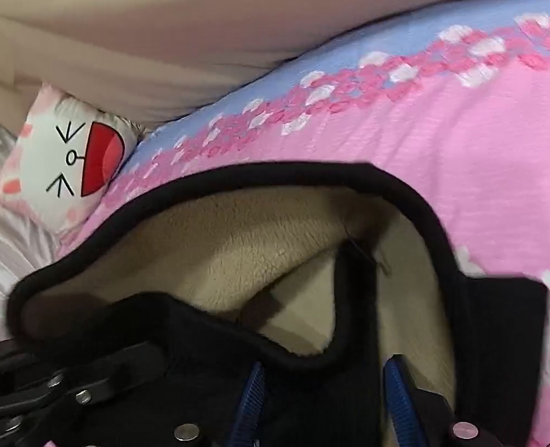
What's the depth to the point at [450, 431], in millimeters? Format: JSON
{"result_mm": 61}
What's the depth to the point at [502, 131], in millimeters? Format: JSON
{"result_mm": 181}
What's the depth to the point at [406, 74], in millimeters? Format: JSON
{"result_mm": 294}
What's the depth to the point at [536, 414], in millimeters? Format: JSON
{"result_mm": 84}
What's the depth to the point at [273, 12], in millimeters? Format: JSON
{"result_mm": 388}
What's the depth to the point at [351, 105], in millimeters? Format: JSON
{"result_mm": 312}
